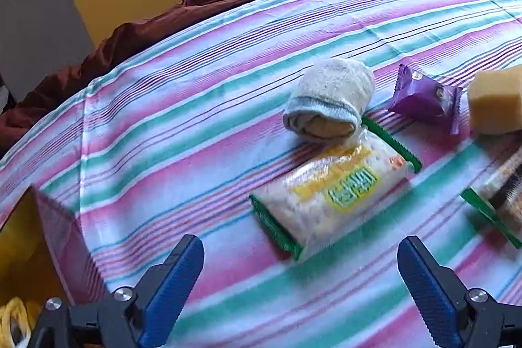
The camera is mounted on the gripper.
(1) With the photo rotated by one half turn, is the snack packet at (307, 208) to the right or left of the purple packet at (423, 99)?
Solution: right
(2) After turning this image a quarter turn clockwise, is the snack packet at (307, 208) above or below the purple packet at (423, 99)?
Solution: above
